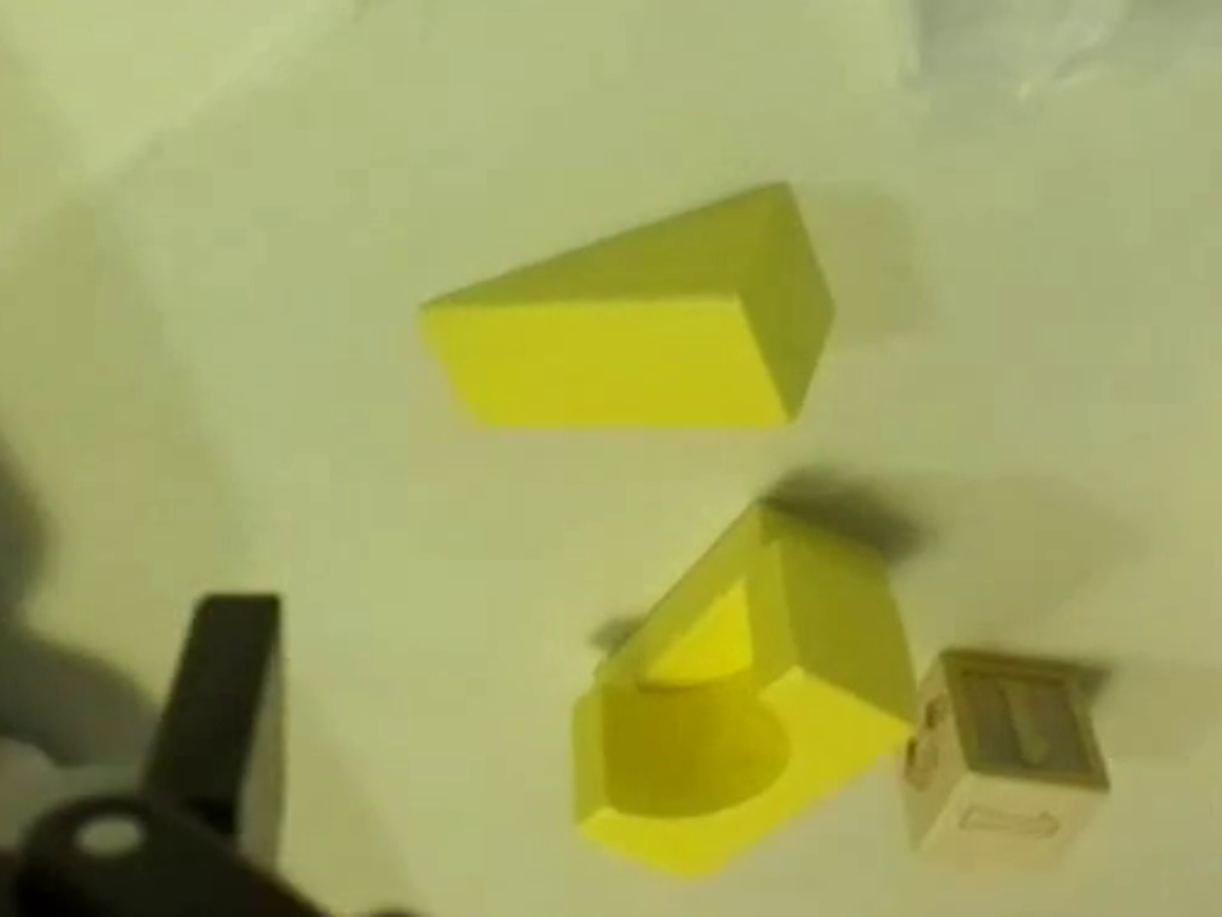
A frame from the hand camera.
### Would the yellow wedge block @ (626, 363) make it through a 2 cm-wide passage? (Y/N)
N

### Find the depth of the yellow wedge block @ (626, 363).
about 29.0 cm

### Determine whether the curved notch @ (837, 646) is narrower than 6.9 cm. (Y/N)
Y

### I'd like the real length of the curved notch @ (837, 646), please.
about 7.4 cm

### Can you tell how far the pale tan cube @ (1010, 759) is from the camera?
about 34.5 cm

### Estimate how far the pale tan cube @ (1010, 759) lies from the yellow wedge block @ (626, 363) in the physical scene.
about 12.2 cm

### What size is the yellow wedge block @ (626, 363) along its longest edge?
about 6.5 cm

